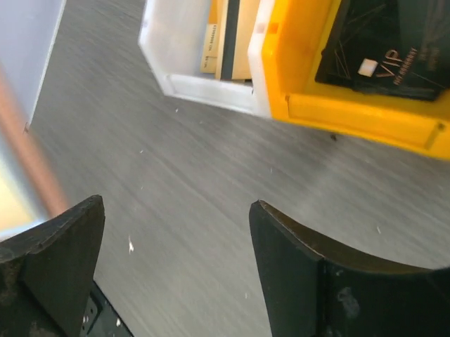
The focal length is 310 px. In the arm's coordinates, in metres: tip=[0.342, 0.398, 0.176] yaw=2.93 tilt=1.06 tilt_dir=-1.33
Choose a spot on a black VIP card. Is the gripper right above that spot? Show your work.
Black VIP card: pixel (401, 43)
Going straight down, the gripper lands at: (285, 190)
Offset right in the picture ~ 0.087 m
Offset up in the picture ~ 0.106 m
Picture right, in the arm's axes = (cos(yaw), sin(yaw)) = (cos(2.93), sin(2.93)) = (-0.978, 0.210)
Picture up, in the arm's axes = (-sin(yaw), cos(yaw)) = (-0.210, -0.978)
Move = offset right * picture right + offset up * picture up = 0.087 * (-0.978, 0.210) + 0.106 * (-0.210, -0.978) = (-0.107, -0.085) m
Goal = tip + move = (0.342, 0.398) + (-0.107, -0.085) = (0.235, 0.313) m
Length of the move = sqrt((-0.107)**2 + (-0.085)**2) = 0.137 m
Lined up (within 0.02 m)? 0.137 >= 0.02, so no
